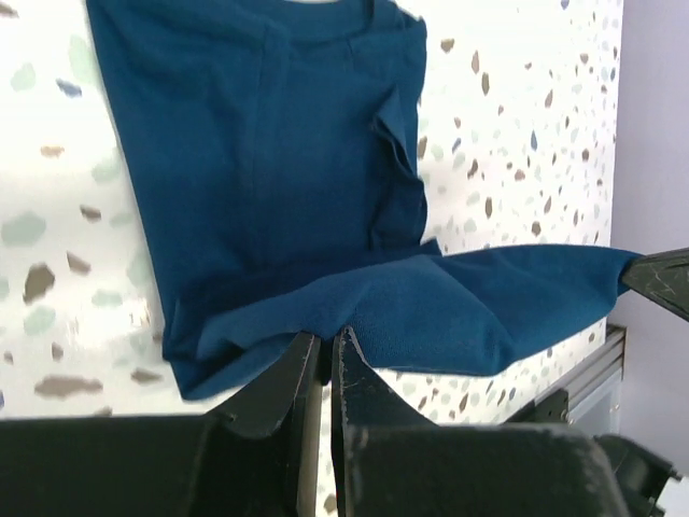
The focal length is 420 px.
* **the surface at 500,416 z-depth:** 50 cm
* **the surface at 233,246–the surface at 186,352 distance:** 7 cm
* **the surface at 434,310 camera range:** 17 cm
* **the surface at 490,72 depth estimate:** 40 cm
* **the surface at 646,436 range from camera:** 70 cm
